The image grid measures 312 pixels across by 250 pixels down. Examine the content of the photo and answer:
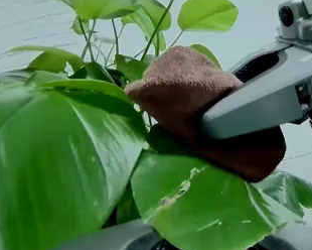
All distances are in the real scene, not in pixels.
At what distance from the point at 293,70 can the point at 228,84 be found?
0.150 ft

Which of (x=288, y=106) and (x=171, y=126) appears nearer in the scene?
(x=288, y=106)

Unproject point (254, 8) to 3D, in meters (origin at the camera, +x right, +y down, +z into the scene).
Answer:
(0.547, -0.756, 0.683)

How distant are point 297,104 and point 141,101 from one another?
0.101 m

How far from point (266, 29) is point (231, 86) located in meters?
1.006

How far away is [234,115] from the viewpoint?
3.47 inches

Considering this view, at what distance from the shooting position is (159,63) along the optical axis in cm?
9.6

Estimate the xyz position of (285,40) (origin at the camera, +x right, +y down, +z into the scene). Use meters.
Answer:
(0.107, -0.079, 0.092)

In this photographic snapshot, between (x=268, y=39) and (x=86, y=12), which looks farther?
(x=268, y=39)

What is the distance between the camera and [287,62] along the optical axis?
72mm

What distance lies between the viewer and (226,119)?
0.092 metres

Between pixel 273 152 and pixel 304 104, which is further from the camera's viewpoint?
pixel 273 152

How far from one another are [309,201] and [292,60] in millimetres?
313

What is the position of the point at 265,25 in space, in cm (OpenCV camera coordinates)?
(61.9, -64.2, 67.8)

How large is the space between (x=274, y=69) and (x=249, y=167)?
8.0 centimetres

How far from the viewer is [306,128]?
66.8 cm

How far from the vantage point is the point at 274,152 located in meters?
0.097

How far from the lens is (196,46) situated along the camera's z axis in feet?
0.899

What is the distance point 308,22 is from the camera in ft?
0.197

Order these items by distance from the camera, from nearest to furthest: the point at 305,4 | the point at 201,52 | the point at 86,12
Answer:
the point at 305,4 < the point at 86,12 < the point at 201,52

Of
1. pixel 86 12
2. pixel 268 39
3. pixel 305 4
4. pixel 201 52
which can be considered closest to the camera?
pixel 305 4

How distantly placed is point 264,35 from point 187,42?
0.501 metres

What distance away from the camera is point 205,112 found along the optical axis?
0.103 m
